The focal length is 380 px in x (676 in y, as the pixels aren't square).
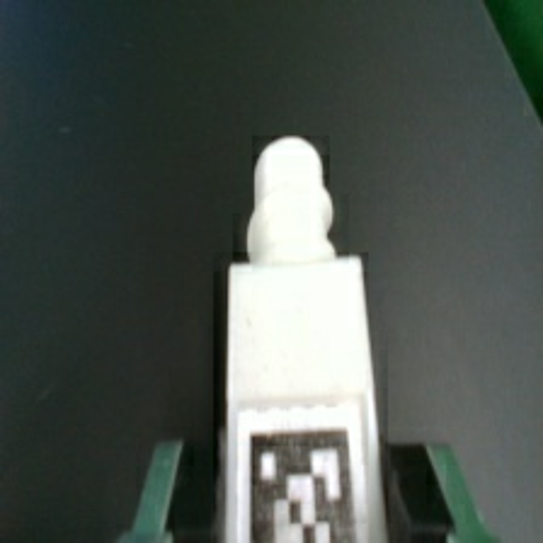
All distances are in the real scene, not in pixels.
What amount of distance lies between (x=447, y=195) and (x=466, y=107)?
0.025 meters

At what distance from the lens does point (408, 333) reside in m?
0.116

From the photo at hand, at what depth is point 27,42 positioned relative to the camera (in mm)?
154

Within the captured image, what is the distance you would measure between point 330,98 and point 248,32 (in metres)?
0.037

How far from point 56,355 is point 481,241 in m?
0.134

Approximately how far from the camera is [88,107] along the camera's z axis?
0.144m

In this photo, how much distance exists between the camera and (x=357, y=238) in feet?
0.412

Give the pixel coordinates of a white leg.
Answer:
(294, 364)

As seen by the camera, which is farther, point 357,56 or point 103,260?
point 357,56

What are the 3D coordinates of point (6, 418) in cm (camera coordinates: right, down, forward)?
(-7.7, 2.4, 11.0)

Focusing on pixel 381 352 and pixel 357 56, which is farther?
pixel 357 56

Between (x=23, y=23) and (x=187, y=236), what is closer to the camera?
(x=187, y=236)

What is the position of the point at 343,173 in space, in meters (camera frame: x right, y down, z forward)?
(0.024, -0.018, 0.133)

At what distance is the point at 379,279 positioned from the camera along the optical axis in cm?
12.1

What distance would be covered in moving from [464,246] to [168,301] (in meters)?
0.095

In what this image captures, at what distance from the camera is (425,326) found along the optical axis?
0.116 m

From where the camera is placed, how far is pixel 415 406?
0.110 m

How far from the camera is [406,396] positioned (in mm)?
110
